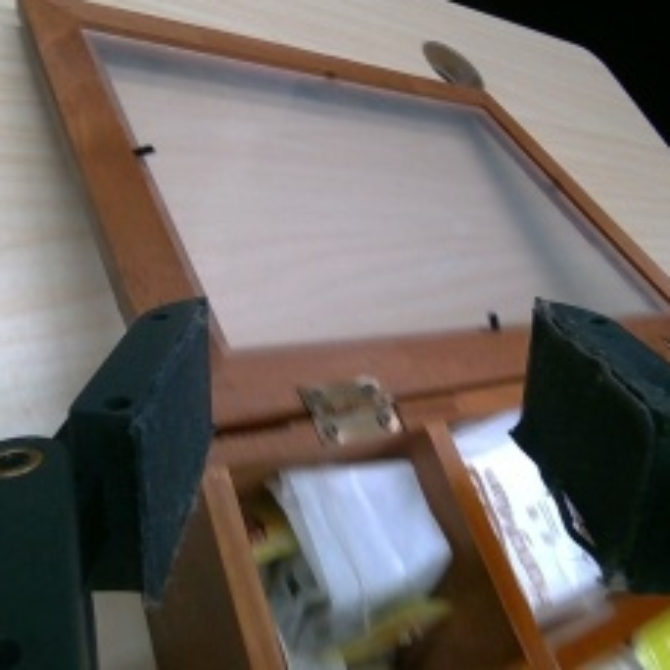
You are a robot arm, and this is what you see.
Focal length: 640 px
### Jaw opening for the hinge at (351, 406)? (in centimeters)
1.4

